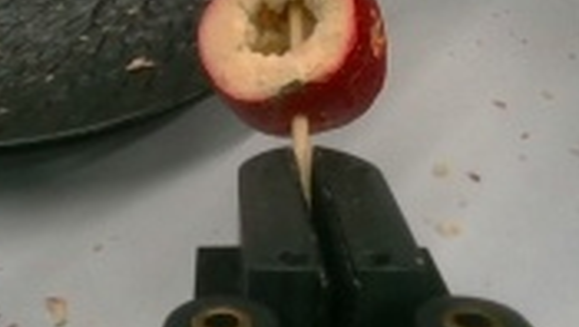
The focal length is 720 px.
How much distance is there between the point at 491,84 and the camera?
22.6 centimetres

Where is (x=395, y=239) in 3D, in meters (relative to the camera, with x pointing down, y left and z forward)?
(0.009, -0.012, 0.083)

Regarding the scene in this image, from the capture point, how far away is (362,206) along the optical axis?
0.09m

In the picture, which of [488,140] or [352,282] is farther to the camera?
[488,140]

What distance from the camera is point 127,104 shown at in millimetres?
172

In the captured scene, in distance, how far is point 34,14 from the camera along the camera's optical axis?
203mm

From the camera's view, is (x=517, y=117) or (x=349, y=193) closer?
(x=349, y=193)

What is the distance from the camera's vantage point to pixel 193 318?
0.07 meters

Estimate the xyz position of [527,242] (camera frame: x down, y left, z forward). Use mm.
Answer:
(21, -61, 192)

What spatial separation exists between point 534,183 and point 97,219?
119 mm

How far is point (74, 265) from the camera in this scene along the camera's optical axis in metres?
0.17

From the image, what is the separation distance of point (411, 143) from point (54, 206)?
0.10 metres

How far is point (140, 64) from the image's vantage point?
0.614 feet

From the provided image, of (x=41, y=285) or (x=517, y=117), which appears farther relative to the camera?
(x=517, y=117)

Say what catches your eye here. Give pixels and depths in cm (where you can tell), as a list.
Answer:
- lowest fruit [289,41]: 9.6 cm
- stick [302,137]

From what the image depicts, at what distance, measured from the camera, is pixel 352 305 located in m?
0.08

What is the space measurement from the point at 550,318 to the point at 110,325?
4.17 inches

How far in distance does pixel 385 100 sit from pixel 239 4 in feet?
0.41
